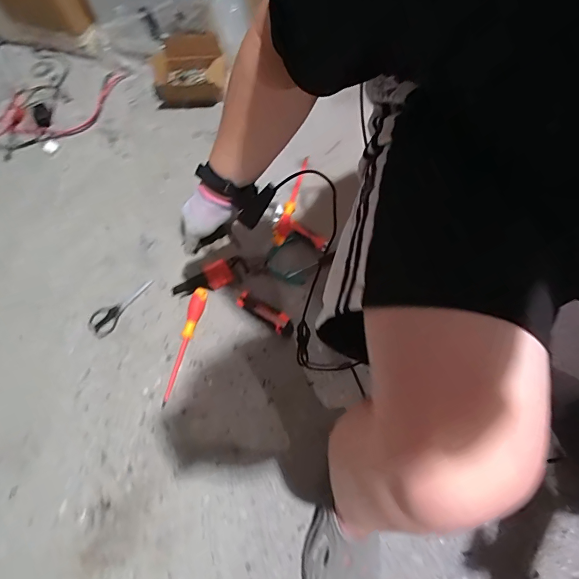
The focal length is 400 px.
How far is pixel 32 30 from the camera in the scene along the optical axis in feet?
3.40

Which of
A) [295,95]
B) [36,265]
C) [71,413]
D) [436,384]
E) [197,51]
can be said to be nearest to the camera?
[436,384]

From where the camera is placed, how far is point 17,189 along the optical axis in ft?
3.16

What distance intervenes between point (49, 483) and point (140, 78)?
3.271 ft

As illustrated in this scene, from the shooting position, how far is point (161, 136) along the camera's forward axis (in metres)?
1.03

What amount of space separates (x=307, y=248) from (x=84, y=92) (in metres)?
0.75

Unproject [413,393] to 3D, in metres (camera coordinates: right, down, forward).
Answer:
(0.089, 0.074, 0.283)

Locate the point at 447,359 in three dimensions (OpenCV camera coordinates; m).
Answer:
(0.113, 0.050, 0.283)

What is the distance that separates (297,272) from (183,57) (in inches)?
26.10

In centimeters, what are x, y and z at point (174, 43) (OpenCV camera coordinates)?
(-29.5, -63.4, 102.2)

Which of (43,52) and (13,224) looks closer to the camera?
(13,224)

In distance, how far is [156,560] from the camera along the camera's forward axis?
2.348ft

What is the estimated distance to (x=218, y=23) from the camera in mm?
962

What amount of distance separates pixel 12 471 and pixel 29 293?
371mm

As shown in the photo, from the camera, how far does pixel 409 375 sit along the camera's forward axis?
288mm

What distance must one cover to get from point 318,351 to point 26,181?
82.1 cm

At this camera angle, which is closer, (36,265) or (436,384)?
(436,384)

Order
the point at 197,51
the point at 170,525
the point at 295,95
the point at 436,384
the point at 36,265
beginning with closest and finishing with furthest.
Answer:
the point at 436,384 → the point at 295,95 → the point at 170,525 → the point at 36,265 → the point at 197,51

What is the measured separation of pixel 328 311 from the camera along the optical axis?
474 mm

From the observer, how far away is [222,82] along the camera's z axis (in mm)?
999

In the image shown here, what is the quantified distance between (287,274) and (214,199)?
0.33m

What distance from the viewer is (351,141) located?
3.240 feet

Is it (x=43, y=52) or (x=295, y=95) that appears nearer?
(x=295, y=95)
